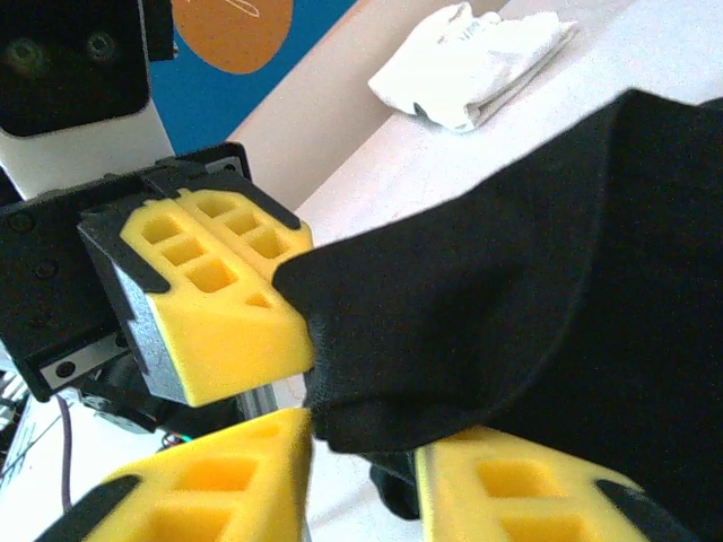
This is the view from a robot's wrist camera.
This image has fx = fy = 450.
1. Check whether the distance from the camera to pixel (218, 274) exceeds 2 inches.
Yes.
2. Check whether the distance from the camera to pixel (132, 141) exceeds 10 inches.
No.
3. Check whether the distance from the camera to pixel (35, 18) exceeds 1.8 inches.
Yes.
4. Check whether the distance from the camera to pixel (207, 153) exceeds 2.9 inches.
Yes.
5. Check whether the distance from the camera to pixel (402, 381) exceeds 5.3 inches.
No.
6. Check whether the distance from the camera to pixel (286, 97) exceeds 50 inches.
No.
